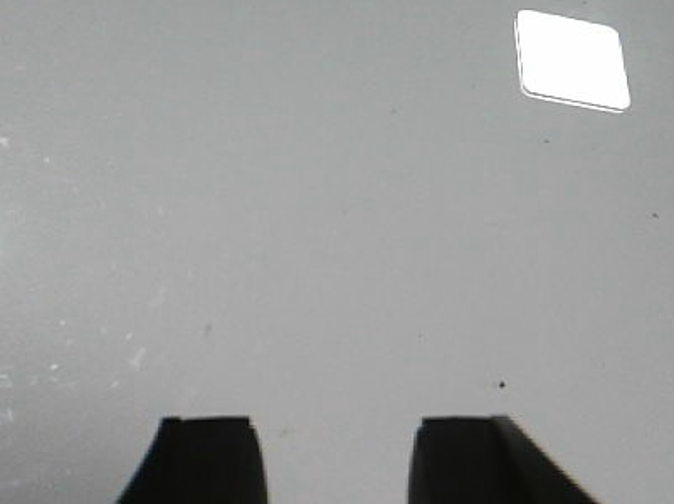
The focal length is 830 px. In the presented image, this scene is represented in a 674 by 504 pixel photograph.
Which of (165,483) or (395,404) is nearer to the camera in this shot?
(165,483)

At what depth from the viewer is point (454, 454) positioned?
0.344 ft

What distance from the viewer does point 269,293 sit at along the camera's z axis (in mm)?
418

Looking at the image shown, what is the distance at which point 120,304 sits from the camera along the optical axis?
39.7cm

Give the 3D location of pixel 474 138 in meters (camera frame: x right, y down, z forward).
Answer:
(0.083, -0.069, 0.504)

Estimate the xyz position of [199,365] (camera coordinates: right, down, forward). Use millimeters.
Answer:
(-65, 54, 389)

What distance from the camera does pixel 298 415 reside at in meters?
0.386

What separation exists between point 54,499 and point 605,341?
0.939ft

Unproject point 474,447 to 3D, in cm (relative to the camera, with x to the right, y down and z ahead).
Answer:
(1.8, 2.5, 10.6)

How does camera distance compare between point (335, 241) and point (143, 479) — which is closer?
point (143, 479)

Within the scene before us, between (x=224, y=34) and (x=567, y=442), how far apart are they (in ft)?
1.002

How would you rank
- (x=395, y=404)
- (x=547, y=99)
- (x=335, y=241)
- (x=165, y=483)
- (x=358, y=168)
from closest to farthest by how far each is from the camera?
(x=165, y=483)
(x=395, y=404)
(x=335, y=241)
(x=358, y=168)
(x=547, y=99)

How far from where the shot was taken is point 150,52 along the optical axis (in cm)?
48.4

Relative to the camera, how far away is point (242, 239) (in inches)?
16.96

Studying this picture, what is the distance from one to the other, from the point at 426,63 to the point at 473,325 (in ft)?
0.610

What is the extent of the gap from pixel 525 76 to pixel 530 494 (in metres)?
0.484

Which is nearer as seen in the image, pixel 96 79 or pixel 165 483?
pixel 165 483

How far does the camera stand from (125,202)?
1.400 ft

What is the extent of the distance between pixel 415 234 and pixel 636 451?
6.15 inches

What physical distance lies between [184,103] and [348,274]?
139mm

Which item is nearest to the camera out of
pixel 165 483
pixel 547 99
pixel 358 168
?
pixel 165 483

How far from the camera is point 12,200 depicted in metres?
0.413

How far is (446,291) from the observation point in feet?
1.448
